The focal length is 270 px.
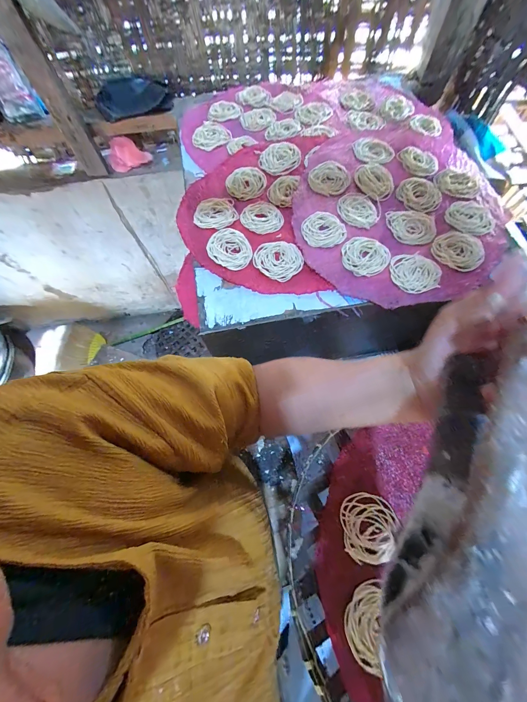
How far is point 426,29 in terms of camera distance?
2.315 ft

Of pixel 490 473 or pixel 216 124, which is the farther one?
pixel 216 124

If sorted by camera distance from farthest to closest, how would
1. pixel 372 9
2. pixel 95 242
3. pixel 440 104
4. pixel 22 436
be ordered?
pixel 95 242, pixel 440 104, pixel 372 9, pixel 22 436

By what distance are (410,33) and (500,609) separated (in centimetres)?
116.4

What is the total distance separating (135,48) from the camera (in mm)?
698

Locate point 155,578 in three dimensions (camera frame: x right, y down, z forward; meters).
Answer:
(-0.063, 0.133, 0.159)

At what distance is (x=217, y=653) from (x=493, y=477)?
0.228 metres

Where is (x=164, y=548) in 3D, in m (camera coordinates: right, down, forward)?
(-0.061, 0.121, 0.166)

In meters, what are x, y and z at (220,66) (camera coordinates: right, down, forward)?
(-0.117, -0.777, 0.741)

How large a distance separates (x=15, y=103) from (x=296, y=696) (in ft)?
4.699

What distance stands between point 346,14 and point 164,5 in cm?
45.4

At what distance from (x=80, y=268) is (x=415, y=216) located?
124.0 centimetres

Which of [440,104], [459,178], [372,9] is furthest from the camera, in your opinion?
[440,104]

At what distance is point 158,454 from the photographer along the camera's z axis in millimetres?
201

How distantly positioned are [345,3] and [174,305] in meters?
1.243

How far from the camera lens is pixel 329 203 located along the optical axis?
0.455 m

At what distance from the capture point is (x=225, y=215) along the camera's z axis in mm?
462

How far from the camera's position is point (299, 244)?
16.97 inches

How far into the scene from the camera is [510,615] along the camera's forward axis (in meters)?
0.108

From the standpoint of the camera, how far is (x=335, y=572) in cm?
30.8

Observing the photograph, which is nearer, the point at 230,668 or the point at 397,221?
the point at 230,668

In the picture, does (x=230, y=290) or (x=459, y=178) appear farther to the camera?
(x=459, y=178)

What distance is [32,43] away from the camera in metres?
0.580
